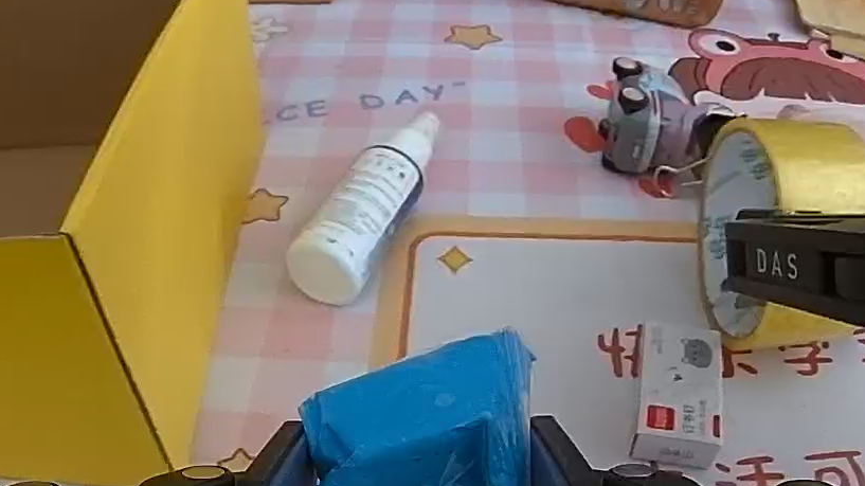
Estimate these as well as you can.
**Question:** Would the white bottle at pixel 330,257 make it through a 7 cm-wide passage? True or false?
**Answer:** True

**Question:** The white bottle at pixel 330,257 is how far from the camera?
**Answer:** 29.9 cm

